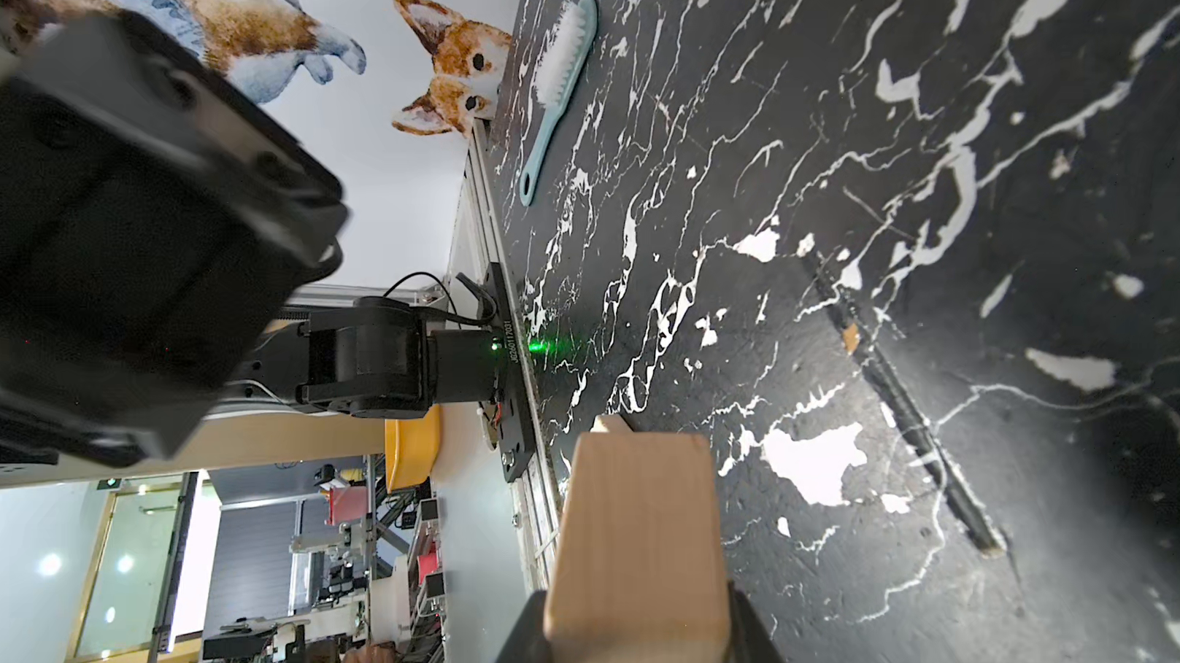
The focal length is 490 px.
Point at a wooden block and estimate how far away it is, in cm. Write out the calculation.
Position in the image: (636, 625)
Opposite edges: (550, 589), (727, 598)
Apparent span = √((727 - 550)² + (598 - 589)²) = 177 px
True span ≈ 2.8 cm
Depth = focal length × true span / apparent span = 490 × 2.8 / 177 = 7.8 cm
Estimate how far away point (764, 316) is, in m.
0.180
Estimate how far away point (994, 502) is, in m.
0.116
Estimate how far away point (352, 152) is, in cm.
58.6
